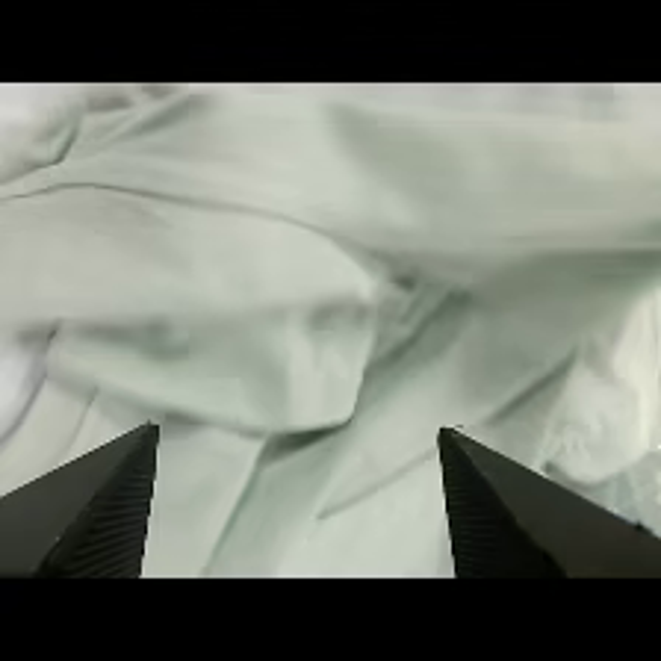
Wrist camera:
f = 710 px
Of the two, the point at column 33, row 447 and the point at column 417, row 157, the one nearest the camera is the point at column 33, row 447.
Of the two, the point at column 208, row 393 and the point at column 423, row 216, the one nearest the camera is the point at column 208, row 393.
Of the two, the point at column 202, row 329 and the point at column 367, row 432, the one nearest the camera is the point at column 202, row 329.
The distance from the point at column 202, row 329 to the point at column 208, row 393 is 3.0cm.
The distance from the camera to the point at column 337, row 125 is 35.9cm.
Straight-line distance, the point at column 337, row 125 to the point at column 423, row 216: 7.5cm.
